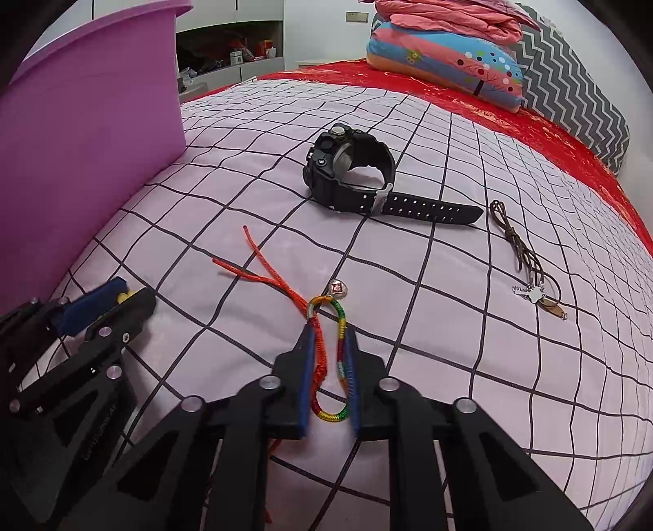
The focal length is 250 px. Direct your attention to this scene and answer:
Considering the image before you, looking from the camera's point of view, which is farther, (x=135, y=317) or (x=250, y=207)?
(x=250, y=207)

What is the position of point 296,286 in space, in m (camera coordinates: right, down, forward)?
(-0.016, 0.004, 0.130)

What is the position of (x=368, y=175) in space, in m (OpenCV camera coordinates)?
(0.034, -0.086, 0.197)

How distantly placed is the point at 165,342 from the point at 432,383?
0.13 meters

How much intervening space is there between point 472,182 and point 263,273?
0.717 ft

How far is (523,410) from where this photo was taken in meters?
0.09

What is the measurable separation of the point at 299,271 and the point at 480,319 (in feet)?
0.35

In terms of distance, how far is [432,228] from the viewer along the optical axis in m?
0.16

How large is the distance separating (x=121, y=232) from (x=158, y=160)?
3.85 inches

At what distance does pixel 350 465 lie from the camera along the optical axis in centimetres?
8.2

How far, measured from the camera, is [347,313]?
12.4 cm

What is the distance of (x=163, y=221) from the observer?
154 millimetres

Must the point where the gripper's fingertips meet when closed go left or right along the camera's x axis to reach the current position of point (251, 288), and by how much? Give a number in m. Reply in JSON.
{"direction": "left", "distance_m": 0.041}

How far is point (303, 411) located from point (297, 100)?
0.42 m

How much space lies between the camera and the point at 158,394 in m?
0.09

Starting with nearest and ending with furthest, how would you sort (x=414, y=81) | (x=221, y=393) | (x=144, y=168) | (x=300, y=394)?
(x=300, y=394), (x=221, y=393), (x=144, y=168), (x=414, y=81)

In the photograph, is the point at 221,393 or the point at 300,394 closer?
the point at 300,394

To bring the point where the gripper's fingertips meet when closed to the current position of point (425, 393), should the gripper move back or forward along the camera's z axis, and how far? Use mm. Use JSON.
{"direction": "back", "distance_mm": 28}

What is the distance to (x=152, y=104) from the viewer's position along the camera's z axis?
0.484 feet

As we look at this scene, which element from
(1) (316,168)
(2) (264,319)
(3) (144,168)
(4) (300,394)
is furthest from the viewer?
(3) (144,168)

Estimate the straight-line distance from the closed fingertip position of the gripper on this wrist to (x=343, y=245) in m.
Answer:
0.06

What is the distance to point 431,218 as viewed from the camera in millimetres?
167

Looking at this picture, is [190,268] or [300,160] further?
[300,160]

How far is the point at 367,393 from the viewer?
76 mm

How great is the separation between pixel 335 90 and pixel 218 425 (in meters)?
0.54

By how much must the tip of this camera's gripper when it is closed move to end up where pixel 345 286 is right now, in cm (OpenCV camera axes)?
(0.8, -3.2, 0.3)

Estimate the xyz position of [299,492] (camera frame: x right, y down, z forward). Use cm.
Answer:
(-1.2, 8.7, 7.4)
